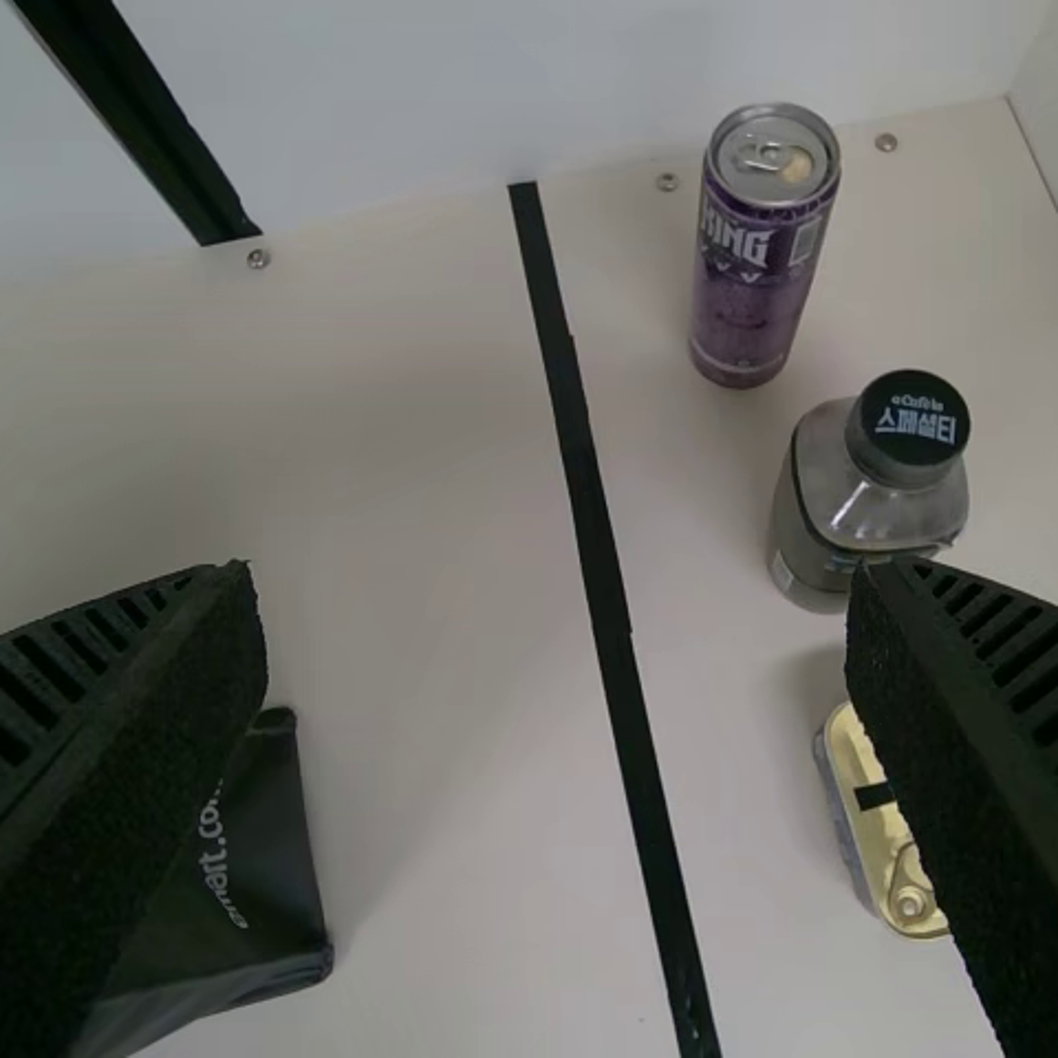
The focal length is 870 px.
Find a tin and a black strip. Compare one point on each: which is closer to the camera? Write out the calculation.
Tin: at (774, 155), depth ≈ 35.3 cm
Black strip: at (89, 38), depth ≈ 39.8 cm
Comparison: 35.3 < 39.8
Closer to the camera: tin
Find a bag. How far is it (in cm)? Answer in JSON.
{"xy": [230, 935], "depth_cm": 35.7}
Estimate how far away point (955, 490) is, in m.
0.326
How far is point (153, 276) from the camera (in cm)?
52.9
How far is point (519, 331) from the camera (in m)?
0.505
